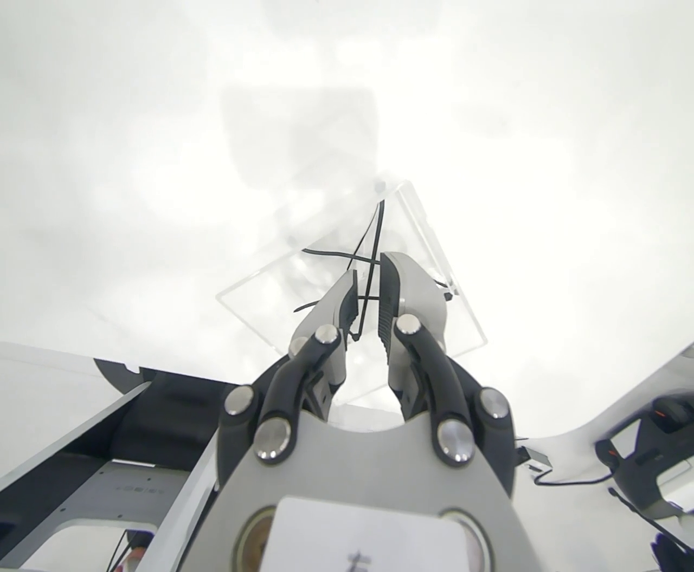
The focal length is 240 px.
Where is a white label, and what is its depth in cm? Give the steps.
Location: (312, 535)
Edge pixels: (270, 534), (464, 534)
Span in pixels = 464 - 270 = 194 px
Physical span: about 3.4 cm
Distance = focal length * physical span / span in pixels = 240 * 3.4 / 194 = 4.2 cm
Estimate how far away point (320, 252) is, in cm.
13.8
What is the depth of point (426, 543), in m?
0.04
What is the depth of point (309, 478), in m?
0.05
